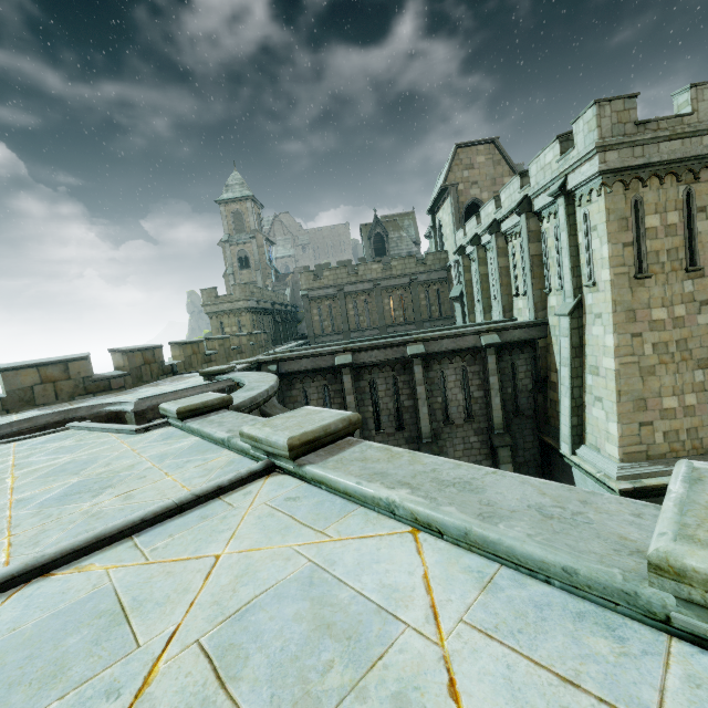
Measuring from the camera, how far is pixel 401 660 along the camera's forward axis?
1.40m

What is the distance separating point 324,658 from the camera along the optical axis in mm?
1450

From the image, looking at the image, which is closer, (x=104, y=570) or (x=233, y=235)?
(x=104, y=570)

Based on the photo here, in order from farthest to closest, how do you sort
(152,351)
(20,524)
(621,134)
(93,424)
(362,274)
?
(362,274), (152,351), (621,134), (93,424), (20,524)

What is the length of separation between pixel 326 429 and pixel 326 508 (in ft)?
2.87

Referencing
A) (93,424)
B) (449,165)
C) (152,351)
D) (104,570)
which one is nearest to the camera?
(104,570)

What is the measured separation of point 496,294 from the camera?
21.3 m

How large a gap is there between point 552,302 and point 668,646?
1593 cm

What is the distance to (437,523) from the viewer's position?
208 centimetres

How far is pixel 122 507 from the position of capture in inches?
124

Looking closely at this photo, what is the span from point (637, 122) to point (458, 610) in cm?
1460

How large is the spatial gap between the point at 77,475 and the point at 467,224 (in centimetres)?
2500

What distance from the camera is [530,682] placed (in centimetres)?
125

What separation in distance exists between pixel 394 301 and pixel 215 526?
29668 millimetres

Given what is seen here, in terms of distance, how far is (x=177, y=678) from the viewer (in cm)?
146

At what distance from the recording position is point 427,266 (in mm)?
30688

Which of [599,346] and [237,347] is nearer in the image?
[599,346]

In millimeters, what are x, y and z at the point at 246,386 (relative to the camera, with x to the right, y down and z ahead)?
(-2595, 785, 8516)

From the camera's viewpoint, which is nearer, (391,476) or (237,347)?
(391,476)

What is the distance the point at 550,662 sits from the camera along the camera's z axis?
4.30 feet

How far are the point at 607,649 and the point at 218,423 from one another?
188 inches

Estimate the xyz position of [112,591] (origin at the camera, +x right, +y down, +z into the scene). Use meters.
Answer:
(-1.40, 1.37, 2.05)

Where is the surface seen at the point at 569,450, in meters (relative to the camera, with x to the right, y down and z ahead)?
(8.25, 3.71, 13.57)
